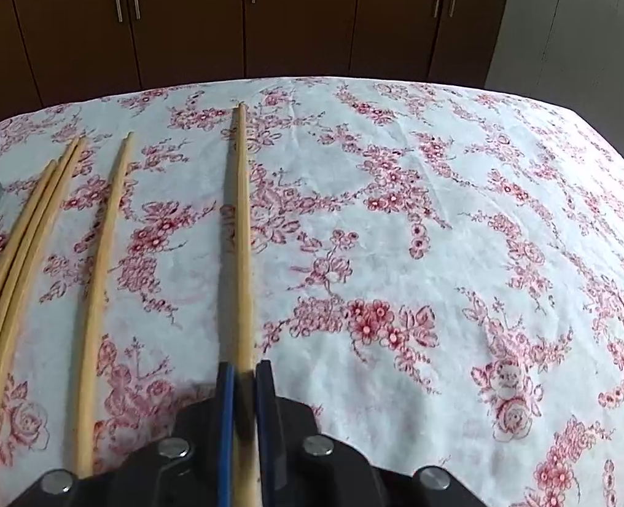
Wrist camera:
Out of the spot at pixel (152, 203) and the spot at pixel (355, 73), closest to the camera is the spot at pixel (152, 203).
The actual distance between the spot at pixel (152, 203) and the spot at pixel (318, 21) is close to 51.2 inches.
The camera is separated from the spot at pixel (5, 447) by 3.5 inches.
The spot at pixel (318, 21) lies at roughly 46.7 inches from the camera.
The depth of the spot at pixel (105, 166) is 7.7 inches.
